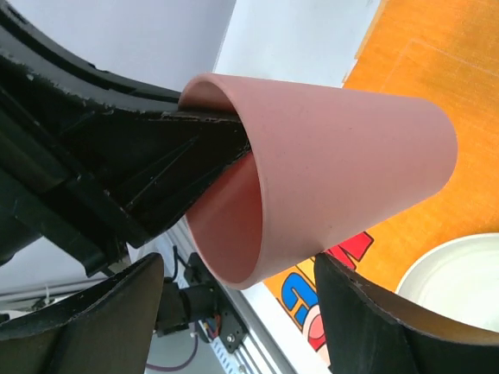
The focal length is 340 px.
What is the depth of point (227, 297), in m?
0.594
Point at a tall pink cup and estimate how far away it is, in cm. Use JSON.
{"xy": [342, 159], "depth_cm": 12.1}
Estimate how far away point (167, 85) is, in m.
0.652
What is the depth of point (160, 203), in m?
0.154
